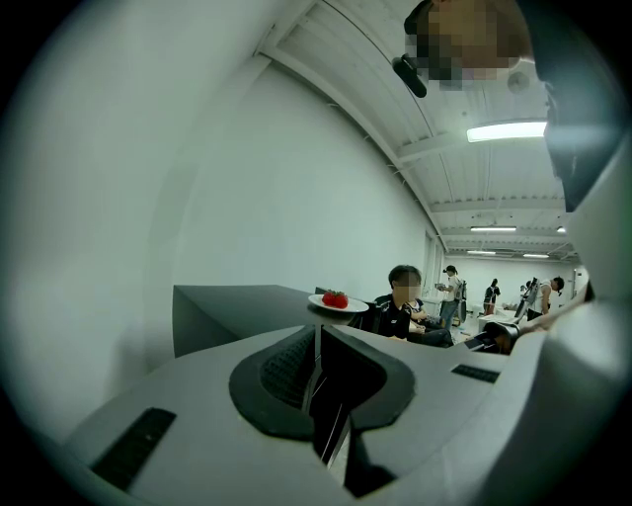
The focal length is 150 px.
1. From the camera's point of view, how much farther is the point at x=390, y=167 than the point at x=300, y=150? Answer in feet.
around 2.9 feet
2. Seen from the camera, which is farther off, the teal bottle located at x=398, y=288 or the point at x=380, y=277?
not in view
3. Along the viewing direction, how far away is the point at x=434, y=226? Answer in feet.
around 10.7 feet
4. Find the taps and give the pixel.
no taps in this image
